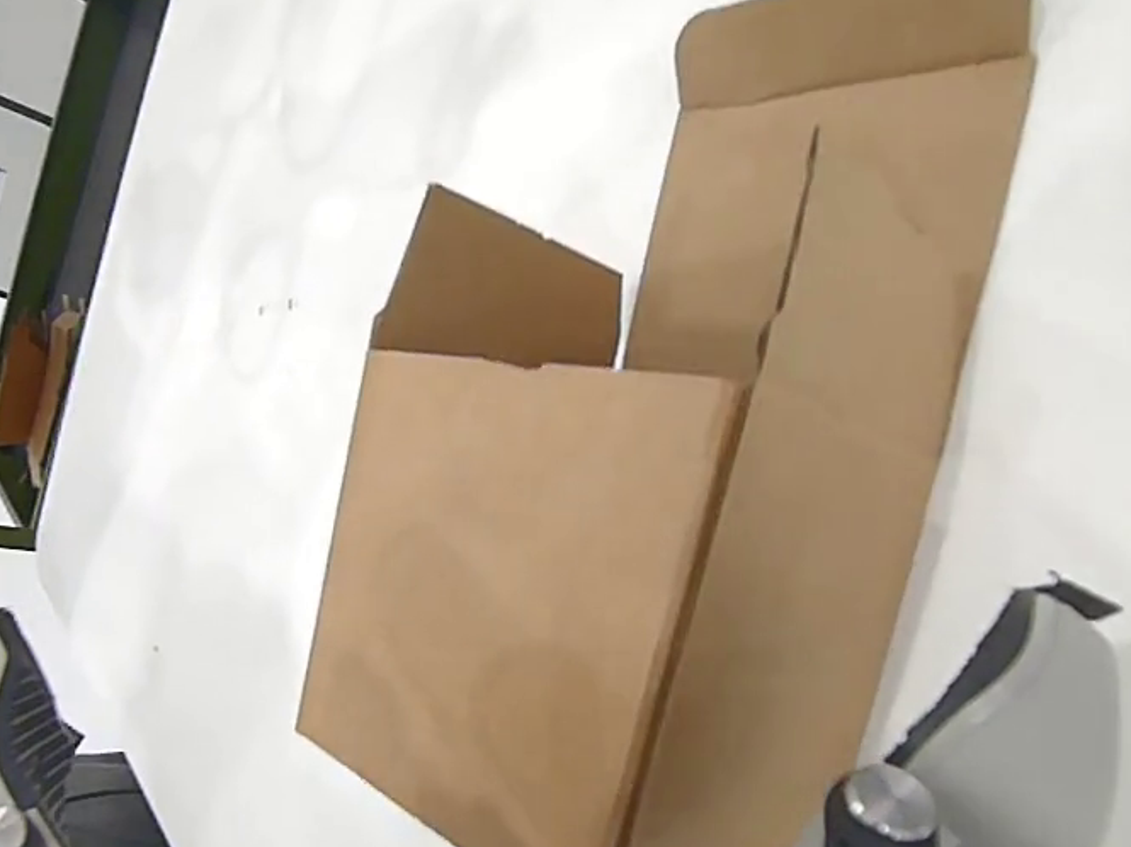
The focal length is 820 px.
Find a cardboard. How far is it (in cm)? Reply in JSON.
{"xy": [606, 628], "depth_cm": 13.0}
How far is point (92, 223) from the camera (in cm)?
98.1
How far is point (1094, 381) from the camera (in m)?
0.144
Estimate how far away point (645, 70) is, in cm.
21.8
